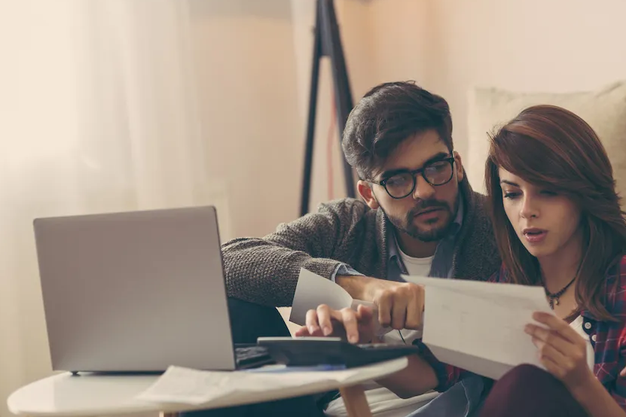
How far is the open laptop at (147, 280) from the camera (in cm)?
128.6
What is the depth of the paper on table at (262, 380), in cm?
114.6
